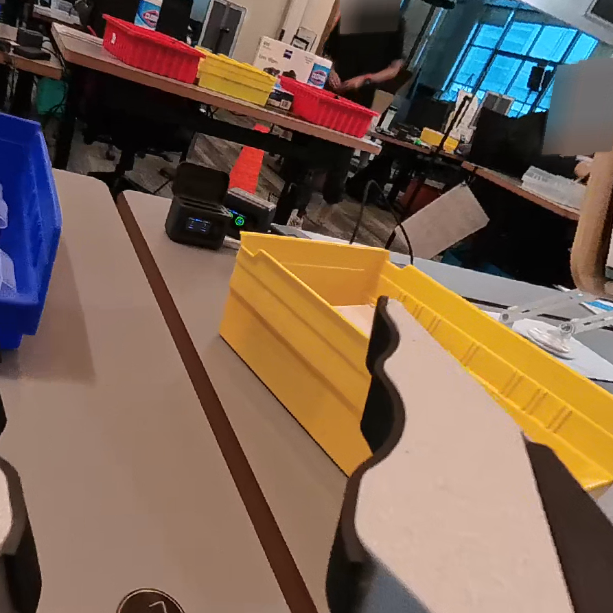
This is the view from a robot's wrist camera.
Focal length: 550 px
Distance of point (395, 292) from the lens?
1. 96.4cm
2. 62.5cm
2
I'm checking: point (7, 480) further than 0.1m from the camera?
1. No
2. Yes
1
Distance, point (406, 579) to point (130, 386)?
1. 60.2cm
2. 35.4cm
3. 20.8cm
2
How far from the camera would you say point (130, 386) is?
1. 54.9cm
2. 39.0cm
2
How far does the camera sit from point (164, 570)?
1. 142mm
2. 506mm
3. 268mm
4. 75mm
3
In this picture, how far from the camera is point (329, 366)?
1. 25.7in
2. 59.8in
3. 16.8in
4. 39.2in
3
